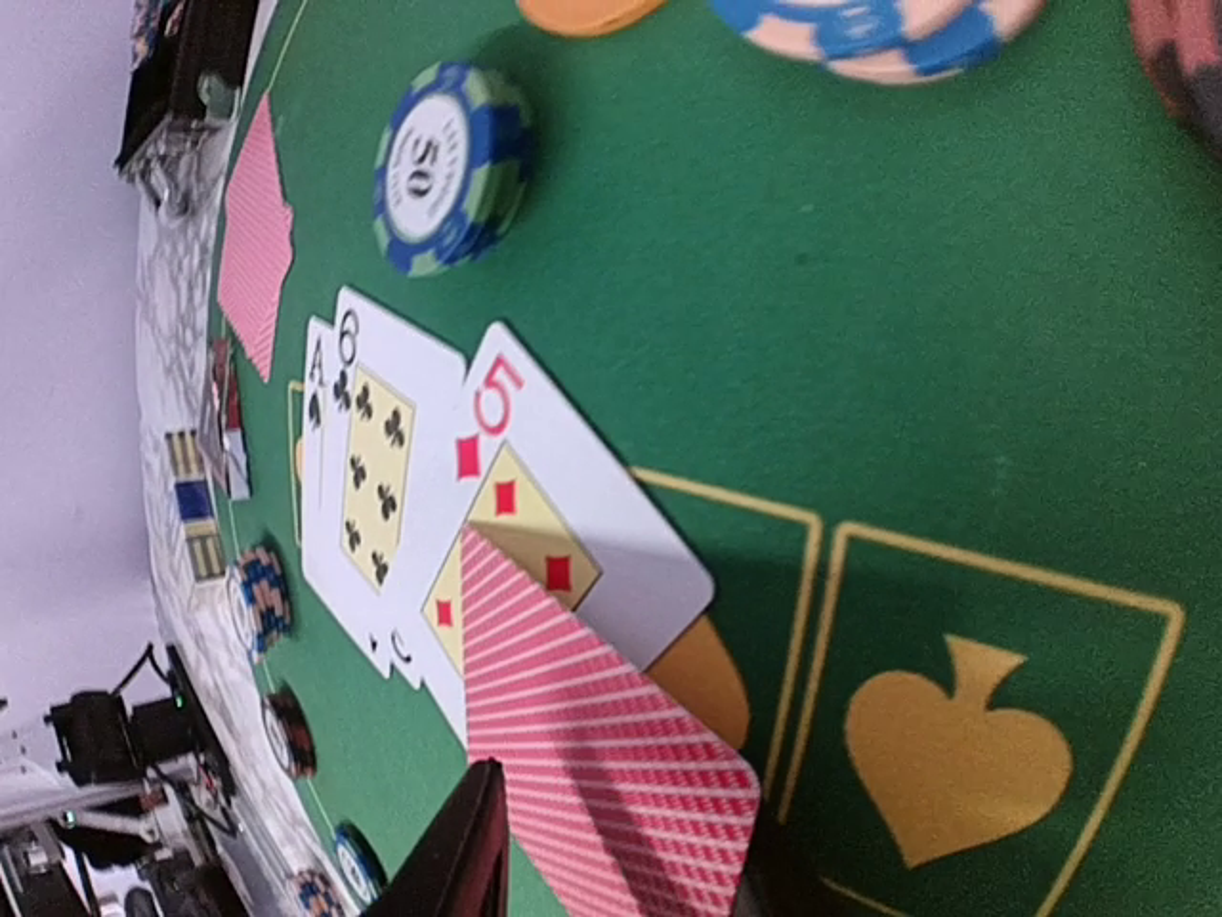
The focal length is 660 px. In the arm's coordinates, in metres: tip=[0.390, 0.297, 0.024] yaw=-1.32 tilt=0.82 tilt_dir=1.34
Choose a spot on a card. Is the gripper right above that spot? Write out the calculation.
Card: pixel (634, 807)
Where the gripper would land: (602, 786)
Error right in the image ≈ 0.011 m
Error up in the image ≈ 0.004 m
Image right, in the arm's axes = (cos(yaw), sin(yaw)) = (cos(-1.32), sin(-1.32)) = (0.248, -0.969)
Image up, in the arm's axes = (-sin(yaw), cos(yaw)) = (0.969, 0.248)
Move = error right · image right + error up · image up = 0.011 · (0.248, -0.969) + 0.004 · (0.969, 0.248) = (0.007, -0.010) m
New position = tip + move = (0.390, 0.297) + (0.007, -0.010) = (0.397, 0.287) m
Distance to move = √(0.007² + (-0.010)²) = 0.012 m
Lined up (within 0.02 m)? 0.012 < 0.02, so yes
